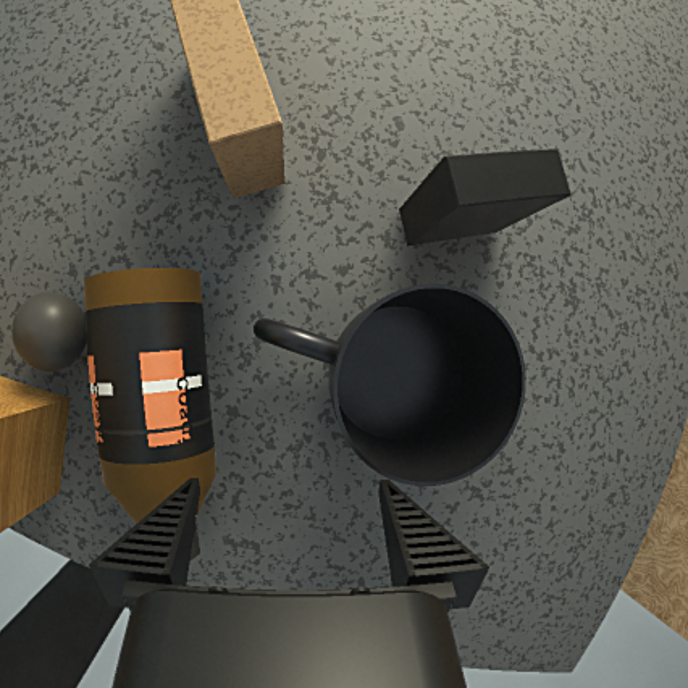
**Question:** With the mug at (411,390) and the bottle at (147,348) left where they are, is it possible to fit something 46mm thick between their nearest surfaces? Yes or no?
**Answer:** No

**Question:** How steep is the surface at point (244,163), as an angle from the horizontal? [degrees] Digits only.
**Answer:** 90

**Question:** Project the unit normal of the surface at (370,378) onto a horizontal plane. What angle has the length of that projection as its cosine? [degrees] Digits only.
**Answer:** 90

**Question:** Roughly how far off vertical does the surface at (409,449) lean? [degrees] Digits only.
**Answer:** 4

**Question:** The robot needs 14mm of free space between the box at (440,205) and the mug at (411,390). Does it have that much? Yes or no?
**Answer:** Yes

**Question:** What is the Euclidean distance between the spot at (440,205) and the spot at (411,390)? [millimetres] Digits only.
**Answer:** 101

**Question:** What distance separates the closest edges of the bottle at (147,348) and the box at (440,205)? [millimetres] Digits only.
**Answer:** 109

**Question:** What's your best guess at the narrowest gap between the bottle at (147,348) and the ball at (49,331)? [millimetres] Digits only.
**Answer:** 8

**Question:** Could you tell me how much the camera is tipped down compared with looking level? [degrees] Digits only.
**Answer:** 84

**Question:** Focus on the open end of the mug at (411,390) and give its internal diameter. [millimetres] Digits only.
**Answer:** 78

